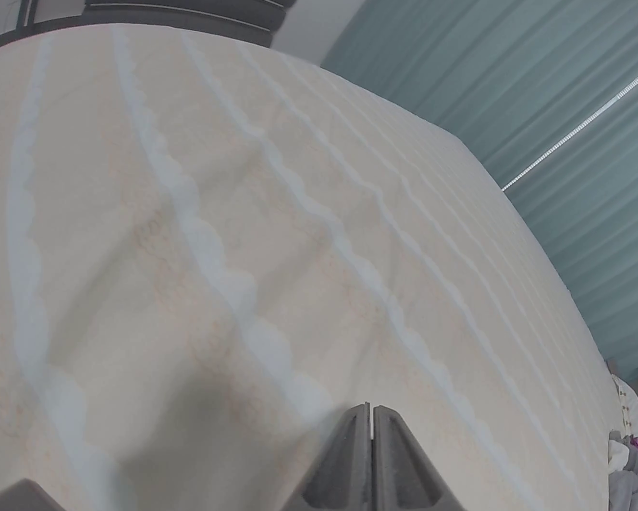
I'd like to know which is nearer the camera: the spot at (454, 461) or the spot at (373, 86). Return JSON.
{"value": "spot at (454, 461)"}
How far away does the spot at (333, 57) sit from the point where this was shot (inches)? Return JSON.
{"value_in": 74.9}
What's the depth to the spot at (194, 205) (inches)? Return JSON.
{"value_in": 4.9}
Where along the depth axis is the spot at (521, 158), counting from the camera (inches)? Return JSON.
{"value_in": 42.5}
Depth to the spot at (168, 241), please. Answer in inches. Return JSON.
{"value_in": 4.2}
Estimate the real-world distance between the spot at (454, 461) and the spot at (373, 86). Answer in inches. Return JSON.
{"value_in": 84.9}
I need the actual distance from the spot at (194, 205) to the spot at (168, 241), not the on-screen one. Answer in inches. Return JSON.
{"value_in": 1.0}
